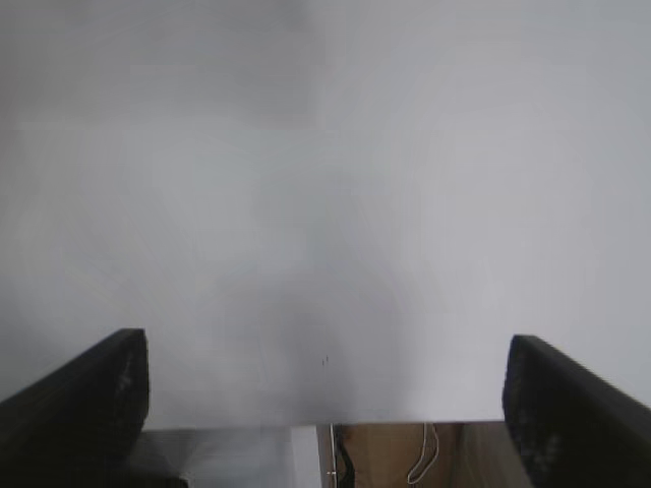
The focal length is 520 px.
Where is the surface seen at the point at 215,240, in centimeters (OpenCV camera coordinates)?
(-6.1, 0.4, 27.8)

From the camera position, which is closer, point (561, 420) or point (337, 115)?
point (561, 420)

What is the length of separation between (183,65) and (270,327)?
146mm

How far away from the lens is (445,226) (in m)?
0.273

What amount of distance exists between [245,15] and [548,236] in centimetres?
18.6

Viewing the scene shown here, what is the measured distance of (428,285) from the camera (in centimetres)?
28.5

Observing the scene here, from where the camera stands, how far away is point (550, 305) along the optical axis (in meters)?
0.290

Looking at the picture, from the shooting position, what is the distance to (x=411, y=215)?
0.271 meters

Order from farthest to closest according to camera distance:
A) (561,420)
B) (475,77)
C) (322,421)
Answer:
(322,421) → (475,77) → (561,420)

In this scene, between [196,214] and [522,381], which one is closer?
[522,381]

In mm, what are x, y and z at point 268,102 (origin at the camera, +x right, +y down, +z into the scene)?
(-29, -63, 251)

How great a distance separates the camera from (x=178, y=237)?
0.277 meters

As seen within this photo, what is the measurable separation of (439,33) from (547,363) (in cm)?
17.9

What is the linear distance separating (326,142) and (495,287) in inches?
4.79

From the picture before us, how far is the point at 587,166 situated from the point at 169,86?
0.207m

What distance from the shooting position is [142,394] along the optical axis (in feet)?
0.382

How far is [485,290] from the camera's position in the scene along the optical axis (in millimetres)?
286

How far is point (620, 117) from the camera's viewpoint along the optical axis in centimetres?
25.1

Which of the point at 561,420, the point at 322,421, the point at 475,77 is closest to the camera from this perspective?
the point at 561,420

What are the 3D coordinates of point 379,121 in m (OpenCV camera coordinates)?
(0.025, -0.054, 0.253)

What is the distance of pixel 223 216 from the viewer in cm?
27.2

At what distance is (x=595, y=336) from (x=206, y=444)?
1.210ft
